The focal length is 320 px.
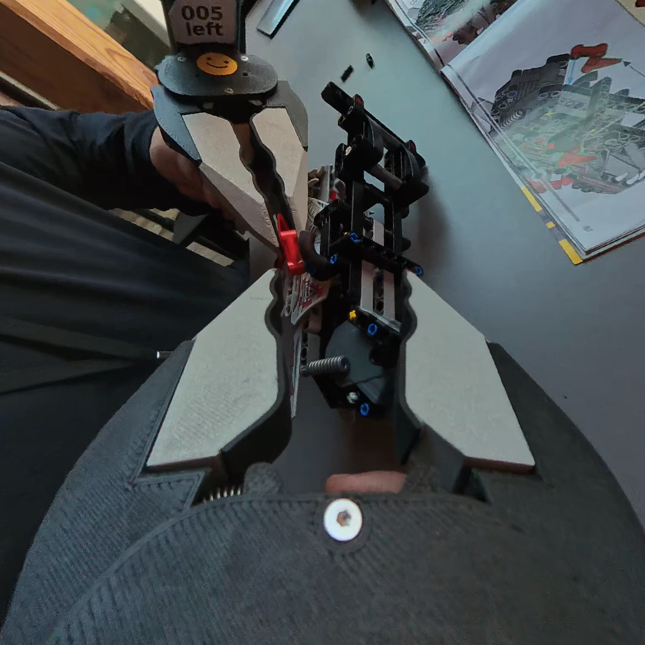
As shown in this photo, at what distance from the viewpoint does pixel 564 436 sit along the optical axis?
6.5 centimetres

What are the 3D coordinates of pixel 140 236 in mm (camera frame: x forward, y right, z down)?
(345, -191, -94)

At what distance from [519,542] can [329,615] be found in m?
0.03

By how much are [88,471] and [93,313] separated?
0.27m

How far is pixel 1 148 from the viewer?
0.31m

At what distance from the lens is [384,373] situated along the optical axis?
0.442 feet

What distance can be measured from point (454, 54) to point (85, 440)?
0.40 meters

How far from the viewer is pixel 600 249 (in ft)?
0.45

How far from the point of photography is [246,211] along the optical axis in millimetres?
169

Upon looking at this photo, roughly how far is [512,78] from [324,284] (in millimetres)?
178

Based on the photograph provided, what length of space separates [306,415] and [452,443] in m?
0.17

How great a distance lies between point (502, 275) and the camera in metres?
0.16

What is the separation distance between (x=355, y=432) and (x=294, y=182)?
153mm

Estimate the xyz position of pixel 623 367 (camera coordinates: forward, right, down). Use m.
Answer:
(0.122, 0.124, 0.018)

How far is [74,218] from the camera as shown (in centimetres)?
30.4

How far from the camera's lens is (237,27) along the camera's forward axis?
7.92 inches

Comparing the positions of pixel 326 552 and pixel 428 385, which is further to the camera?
pixel 428 385

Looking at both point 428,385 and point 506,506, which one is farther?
point 428,385

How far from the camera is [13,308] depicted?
0.822 feet

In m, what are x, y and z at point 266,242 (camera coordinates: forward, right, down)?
(0.171, -0.029, -0.044)
